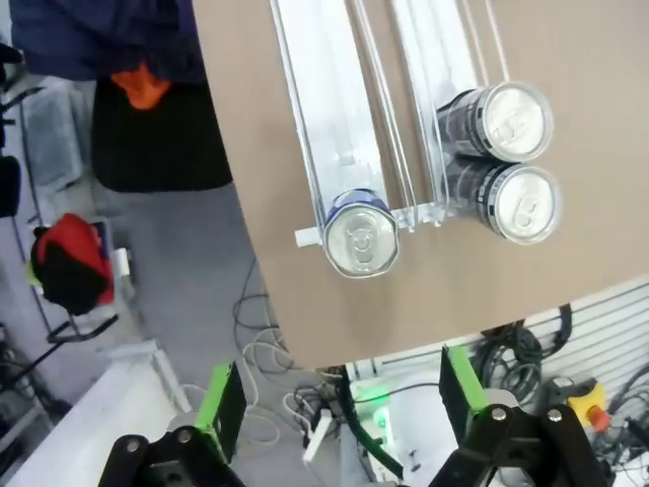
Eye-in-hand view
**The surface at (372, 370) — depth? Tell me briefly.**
Around 23.3 in.

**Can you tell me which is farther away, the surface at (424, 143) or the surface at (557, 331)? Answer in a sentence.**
That would be the surface at (557, 331).

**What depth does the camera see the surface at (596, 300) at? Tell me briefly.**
Looks like 21.7 in.

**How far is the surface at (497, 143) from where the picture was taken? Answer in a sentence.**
The camera is 8.5 in from the surface at (497, 143).

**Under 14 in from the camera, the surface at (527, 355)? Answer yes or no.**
No.

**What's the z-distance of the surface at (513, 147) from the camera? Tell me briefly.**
8.5 in from the camera.

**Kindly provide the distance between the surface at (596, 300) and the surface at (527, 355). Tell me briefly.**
About 6.9 in.

